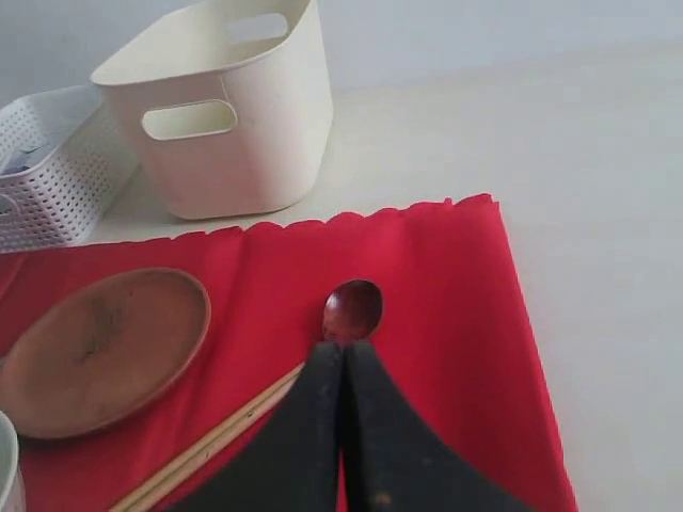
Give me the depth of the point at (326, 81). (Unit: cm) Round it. 57 centimeters.
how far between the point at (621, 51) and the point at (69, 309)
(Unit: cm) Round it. 63 centimeters.
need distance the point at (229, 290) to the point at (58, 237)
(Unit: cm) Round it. 21 centimeters.
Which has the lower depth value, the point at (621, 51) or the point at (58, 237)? The point at (58, 237).
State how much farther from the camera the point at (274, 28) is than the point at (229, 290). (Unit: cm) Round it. 22 centimeters.
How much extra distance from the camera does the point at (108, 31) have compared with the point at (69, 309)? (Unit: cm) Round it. 26 centimeters.
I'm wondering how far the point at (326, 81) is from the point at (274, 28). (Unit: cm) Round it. 11 centimeters.
